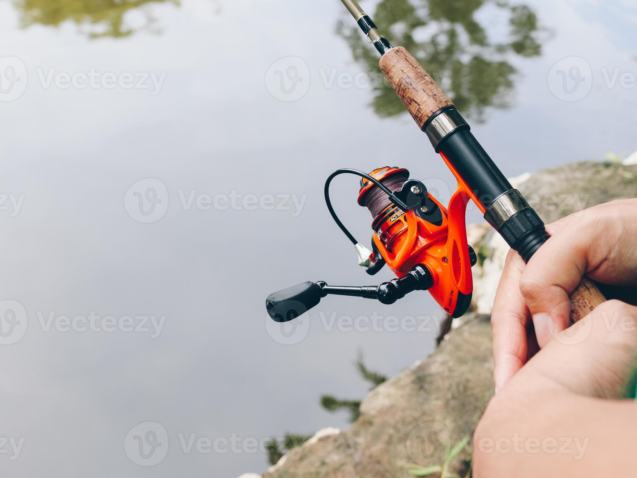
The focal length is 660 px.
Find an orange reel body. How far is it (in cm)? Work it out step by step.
Position in the image: (426, 243)
Opposite edges: (370, 173), (470, 300)
Apparent size = sqrt((470 - 370)**2 + (300 - 173)**2) = 162 px
True size ~ 11.5 cm
Distance = focal length * true size / apparent size = 660 * 11.5 / 162 = 46.9 cm
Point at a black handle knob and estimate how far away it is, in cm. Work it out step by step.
Position in the image: (293, 301)
Opposite edges: (267, 312), (326, 283)
Apparent size = sqrt((326 - 267)**2 + (312 - 283)**2) = 66 px
True size ~ 4.5 cm
Distance = focal length * true size / apparent size = 660 * 4.5 / 66 = 45.0 cm
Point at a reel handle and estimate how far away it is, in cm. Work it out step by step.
Position in the image: (318, 290)
Opposite edges: (267, 305), (433, 279)
Apparent size = sqrt((433 - 267)**2 + (305 - 279)**2) = 168 px
True size ~ 11.6 cm
Distance = focal length * true size / apparent size = 660 * 11.6 / 168 = 45.6 cm
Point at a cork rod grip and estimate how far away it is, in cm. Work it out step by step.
Position in the image: (433, 103)
Opposite edges: (388, 51), (592, 309)
Apparent size = sqrt((592 - 388)**2 + (309 - 51)**2) = 329 px
True size ~ 22.4 cm
Distance = focal length * true size / apparent size = 660 * 22.4 / 329 = 44.9 cm
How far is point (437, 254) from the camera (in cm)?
46.6
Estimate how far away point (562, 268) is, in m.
0.341
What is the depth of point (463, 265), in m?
0.456
